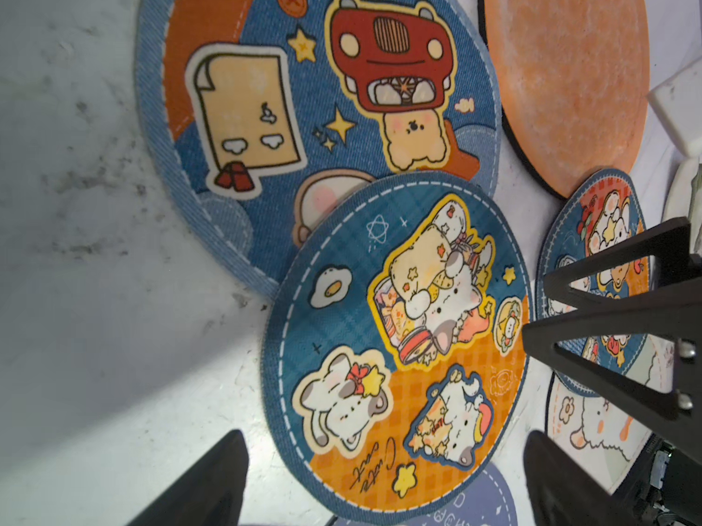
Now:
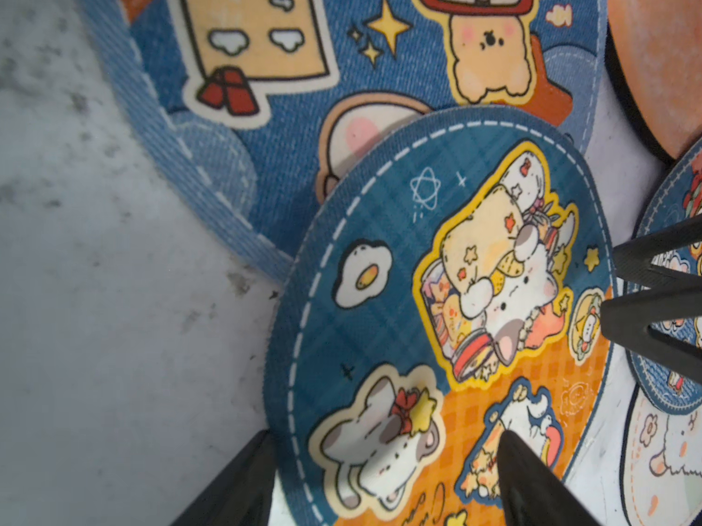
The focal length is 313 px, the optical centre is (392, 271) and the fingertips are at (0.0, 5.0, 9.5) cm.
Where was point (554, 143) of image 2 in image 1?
[471, 193]
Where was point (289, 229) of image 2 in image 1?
[274, 263]
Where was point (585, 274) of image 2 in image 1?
[505, 286]
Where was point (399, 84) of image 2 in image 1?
[349, 162]
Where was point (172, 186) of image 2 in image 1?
[198, 238]
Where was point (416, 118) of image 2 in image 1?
[367, 183]
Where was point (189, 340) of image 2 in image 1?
[207, 339]
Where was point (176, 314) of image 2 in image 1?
[198, 322]
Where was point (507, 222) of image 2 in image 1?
[439, 250]
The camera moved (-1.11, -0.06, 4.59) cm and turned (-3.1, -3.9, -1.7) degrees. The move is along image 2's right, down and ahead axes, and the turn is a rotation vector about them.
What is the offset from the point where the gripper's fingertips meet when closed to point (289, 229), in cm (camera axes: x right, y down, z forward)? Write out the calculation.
Same point in image 1: (274, 263)
Lens distortion: small, but non-square pixels can throw off triangulation
Depth by eye ≈ 9.0 cm
Right of the camera = (x - centre x) * depth / focal length = (289 - 392) * 9.0 / 313 = -3.0 cm
Down from the camera = (y - centre y) * depth / focal length = (229 - 271) * 9.0 / 313 = -1.2 cm
From the fingertips = (right, down, depth) - fingertips = (-3.0, -1.2, 9.0) - (0.0, 5.0, 9.5) = (-3.0, -6.2, -0.5) cm
If I closed now, would that point be between the fingertips? no
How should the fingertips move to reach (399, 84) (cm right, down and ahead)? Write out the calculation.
Same point in image 1: (349, 162)
Lens distortion: small
Without the rotation = (349, 162) rotated by (3.1, 3.9, 1.7) degrees = (373, 142)
Shift in y = 142 - 84 = 58 px
Pixels from centre = 142 - 271 = -129 px
Depth = (focal length * move down - pixels from centre * move ahead) / shift = (313 * (-0.06) - (-129) * 4.59) / 58 = (-18.78 - (-592.11)) / 58 = 573.33 / 58 = 9.9 cm
Right of the camera ≈ 0.2 cm
Down from the camera ≈ -5.5 cm
From the fingertips = (right, down, depth) - fingertips = (0.2, -5.5, 9.9) - (0.0, 5.0, 9.5) = (0.2, -10.5, 0.4) cm
If I closed now, would that point be between the fingertips? no
